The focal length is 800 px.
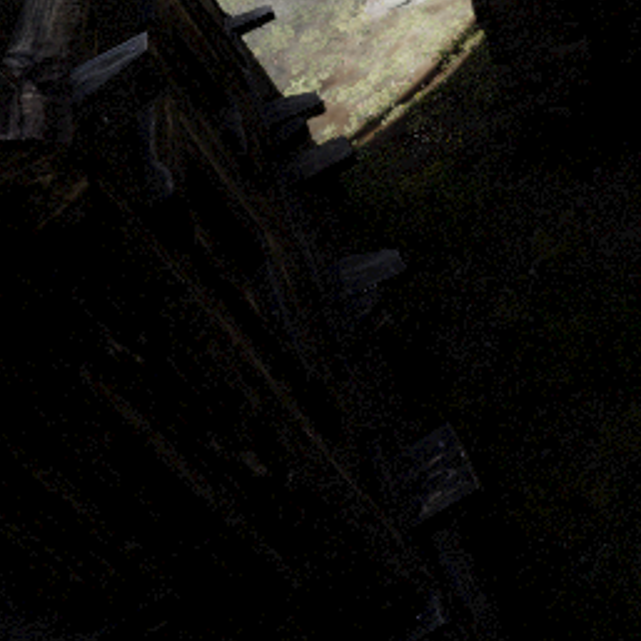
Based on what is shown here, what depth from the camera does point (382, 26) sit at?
19.4 meters

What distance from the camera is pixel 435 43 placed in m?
17.0

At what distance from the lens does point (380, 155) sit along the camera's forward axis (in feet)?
47.8

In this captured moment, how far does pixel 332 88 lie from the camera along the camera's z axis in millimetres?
18777

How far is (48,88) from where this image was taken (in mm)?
2379

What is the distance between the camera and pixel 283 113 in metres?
8.17

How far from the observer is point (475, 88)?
14.7 meters

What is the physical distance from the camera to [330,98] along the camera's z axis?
18333 millimetres

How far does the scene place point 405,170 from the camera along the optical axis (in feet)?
45.5
